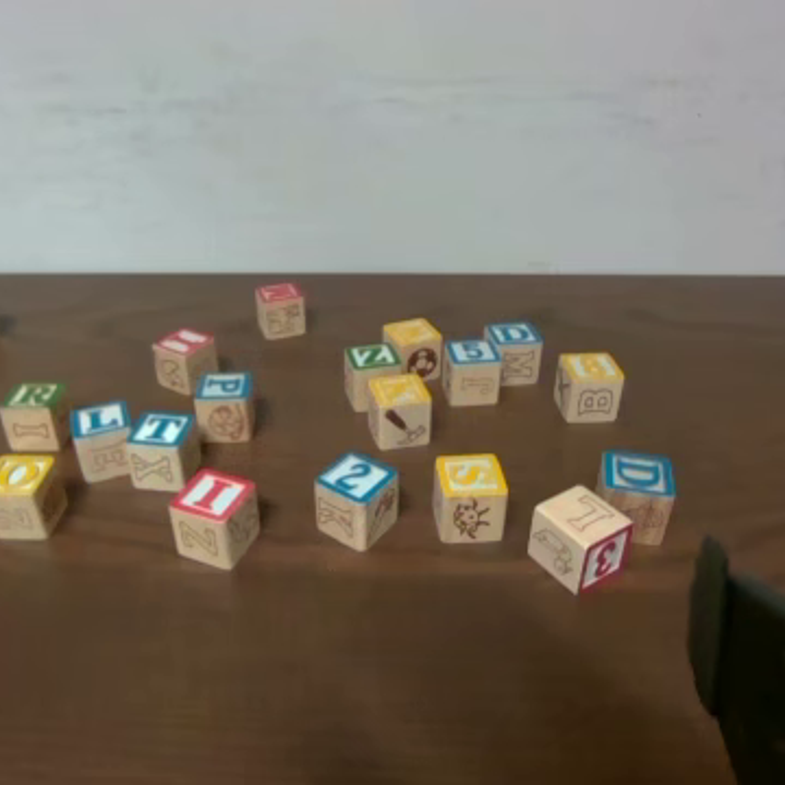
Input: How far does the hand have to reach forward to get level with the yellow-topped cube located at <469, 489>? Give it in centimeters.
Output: 20.3 cm
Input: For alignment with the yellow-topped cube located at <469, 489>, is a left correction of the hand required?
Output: no
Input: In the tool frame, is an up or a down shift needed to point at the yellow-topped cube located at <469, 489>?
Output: down
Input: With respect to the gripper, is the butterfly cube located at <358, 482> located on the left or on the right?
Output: right
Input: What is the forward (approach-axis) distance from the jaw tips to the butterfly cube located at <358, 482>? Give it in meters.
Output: 0.210 m
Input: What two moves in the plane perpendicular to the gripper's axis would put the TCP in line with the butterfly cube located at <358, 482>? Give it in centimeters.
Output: right: 1.2 cm; down: 10.5 cm
